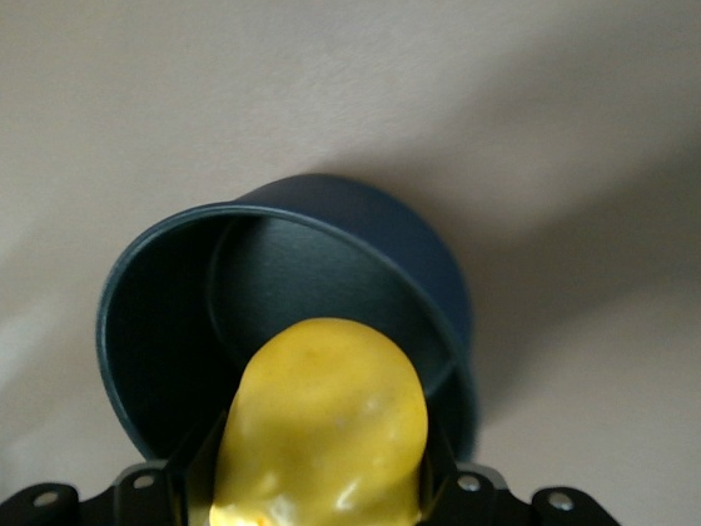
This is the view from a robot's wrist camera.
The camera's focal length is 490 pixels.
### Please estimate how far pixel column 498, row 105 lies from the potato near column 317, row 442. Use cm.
Roughly 16.3cm in a straight line.

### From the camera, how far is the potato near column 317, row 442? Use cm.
It's about 12.4cm away.

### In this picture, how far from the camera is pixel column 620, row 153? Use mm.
Depth: 206mm.

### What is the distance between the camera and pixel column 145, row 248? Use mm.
It's 188mm away.

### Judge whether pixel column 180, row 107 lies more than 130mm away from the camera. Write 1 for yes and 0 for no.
1

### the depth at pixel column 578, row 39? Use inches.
7.7in from the camera.

